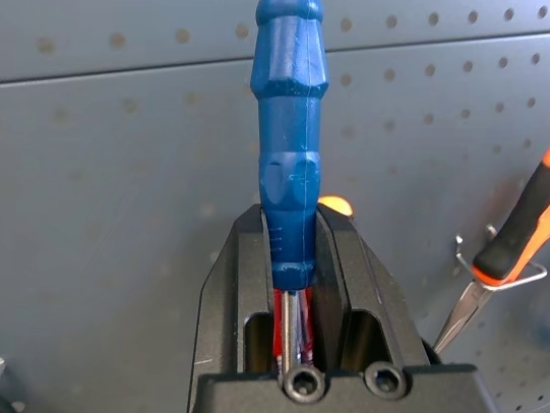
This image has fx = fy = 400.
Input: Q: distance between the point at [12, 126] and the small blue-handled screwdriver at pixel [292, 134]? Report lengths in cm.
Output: 10.1 cm
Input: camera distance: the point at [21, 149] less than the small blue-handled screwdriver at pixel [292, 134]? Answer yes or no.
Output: no
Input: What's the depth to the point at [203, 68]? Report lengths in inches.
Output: 6.1 in
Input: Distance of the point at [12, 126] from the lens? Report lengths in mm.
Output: 140 mm
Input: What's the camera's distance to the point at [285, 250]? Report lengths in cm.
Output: 11.7 cm
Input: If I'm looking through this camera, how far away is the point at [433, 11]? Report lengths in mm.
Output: 183 mm
